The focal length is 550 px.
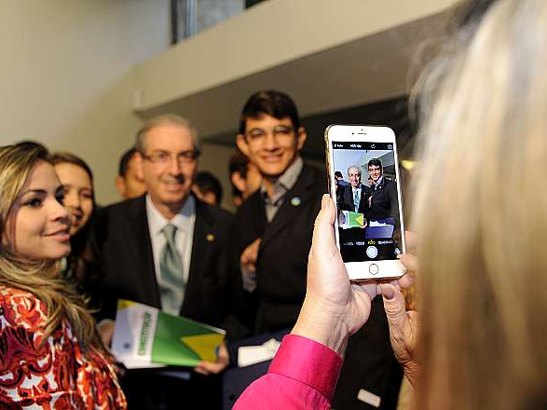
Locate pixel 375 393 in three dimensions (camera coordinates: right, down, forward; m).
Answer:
(0.28, 0.51, 1.50)

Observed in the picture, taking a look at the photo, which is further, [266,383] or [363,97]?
[363,97]

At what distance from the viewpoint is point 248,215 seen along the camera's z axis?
222 cm

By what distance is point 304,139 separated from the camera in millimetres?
2128

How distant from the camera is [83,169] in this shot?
2436 millimetres

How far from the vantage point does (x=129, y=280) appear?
2.17 m

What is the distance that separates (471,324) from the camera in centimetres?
39

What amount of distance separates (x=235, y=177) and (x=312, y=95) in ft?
3.14

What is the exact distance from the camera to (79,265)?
2203mm

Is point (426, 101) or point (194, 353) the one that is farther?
point (194, 353)

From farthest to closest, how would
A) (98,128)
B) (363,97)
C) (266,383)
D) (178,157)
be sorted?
1. (98,128)
2. (363,97)
3. (178,157)
4. (266,383)

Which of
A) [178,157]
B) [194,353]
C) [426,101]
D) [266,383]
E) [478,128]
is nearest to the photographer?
[478,128]

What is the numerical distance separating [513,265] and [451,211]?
57 millimetres

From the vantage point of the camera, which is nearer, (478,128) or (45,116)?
(478,128)

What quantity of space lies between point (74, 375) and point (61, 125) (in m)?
3.54

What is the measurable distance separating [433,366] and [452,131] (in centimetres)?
18

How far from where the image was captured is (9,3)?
406 cm

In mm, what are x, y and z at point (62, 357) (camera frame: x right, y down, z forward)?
(-486, 352, 1279)

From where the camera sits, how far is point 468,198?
39 centimetres

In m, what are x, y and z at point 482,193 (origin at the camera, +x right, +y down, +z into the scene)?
(0.15, -0.01, 0.38)

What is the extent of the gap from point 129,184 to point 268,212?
1609mm

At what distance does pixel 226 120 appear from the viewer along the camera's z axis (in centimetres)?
493

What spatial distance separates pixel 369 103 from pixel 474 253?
3907mm
